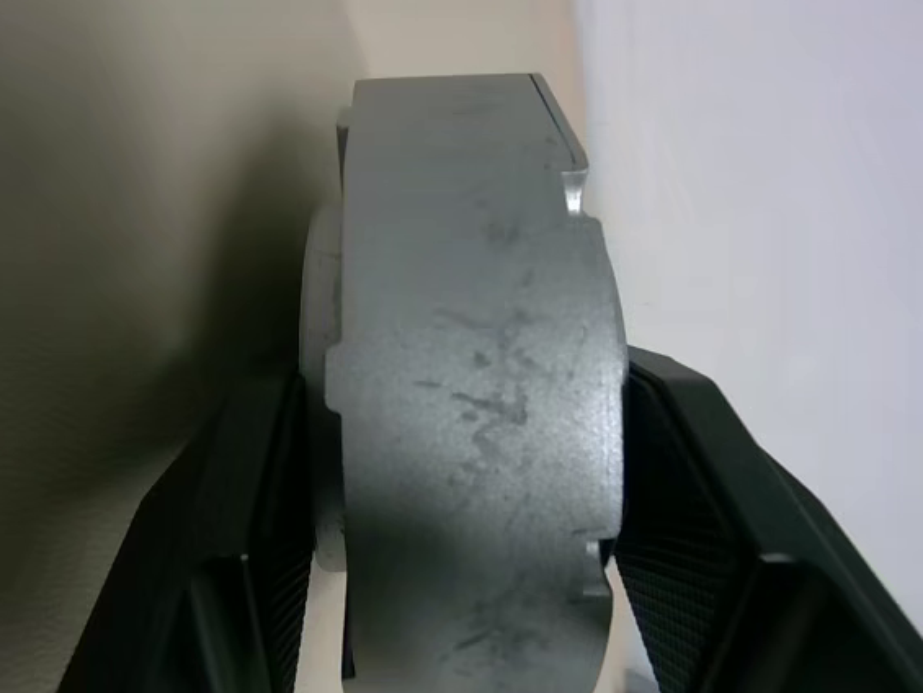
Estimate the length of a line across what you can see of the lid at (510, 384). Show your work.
Physical span: about 3.2 cm
Edges: (325, 384), (623, 384)
Apparent span = 623 - 325 = 298 px
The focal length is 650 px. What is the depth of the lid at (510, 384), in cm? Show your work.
Distance from the camera = focal length * physical span / apparent span = 650 * 3.2 / 298 = 7.0 cm
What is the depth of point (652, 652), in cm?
7.7
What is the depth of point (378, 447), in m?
0.066
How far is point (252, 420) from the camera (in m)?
0.072
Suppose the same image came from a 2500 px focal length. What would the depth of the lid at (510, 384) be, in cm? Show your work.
Distance from the camera = focal length * physical span / apparent span = 2500 * 3.2 / 298 = 26.8 cm
